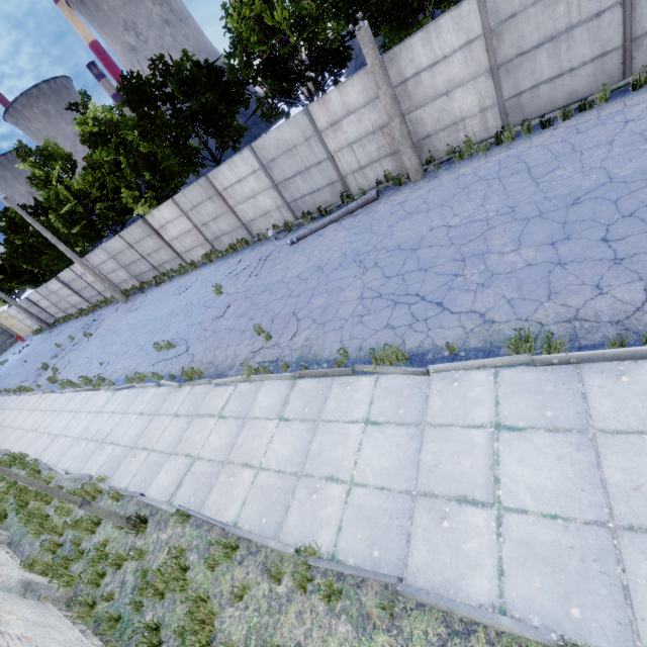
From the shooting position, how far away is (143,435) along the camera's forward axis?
907cm

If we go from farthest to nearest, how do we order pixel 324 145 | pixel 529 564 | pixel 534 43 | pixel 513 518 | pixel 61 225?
pixel 61 225, pixel 324 145, pixel 534 43, pixel 513 518, pixel 529 564

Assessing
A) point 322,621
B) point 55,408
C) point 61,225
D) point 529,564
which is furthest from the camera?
point 61,225

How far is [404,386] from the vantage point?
5605mm

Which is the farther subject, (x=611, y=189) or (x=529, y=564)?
(x=611, y=189)

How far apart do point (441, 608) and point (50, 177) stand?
3231 cm

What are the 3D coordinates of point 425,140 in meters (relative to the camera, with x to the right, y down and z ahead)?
(3.58, -6.46, 11.39)

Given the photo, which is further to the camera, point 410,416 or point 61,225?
point 61,225

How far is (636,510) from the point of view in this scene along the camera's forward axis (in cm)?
316

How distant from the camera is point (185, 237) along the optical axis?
18922 millimetres

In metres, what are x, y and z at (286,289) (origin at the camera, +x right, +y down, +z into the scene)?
(-1.24, -1.14, 10.85)

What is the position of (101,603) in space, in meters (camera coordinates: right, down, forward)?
(-3.94, 4.96, 5.74)

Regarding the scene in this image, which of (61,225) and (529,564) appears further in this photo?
(61,225)

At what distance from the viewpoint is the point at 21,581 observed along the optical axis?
19.0ft

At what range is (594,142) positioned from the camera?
302 inches

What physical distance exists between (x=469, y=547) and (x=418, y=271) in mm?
5603

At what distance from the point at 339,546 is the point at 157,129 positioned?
20.9 meters

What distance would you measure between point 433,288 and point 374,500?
441cm

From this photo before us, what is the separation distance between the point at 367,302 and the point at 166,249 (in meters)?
16.9

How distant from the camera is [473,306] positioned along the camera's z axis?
606cm

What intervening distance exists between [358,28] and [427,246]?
21.2 ft

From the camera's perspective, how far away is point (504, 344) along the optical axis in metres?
5.17

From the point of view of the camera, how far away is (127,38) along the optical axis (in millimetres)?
74875
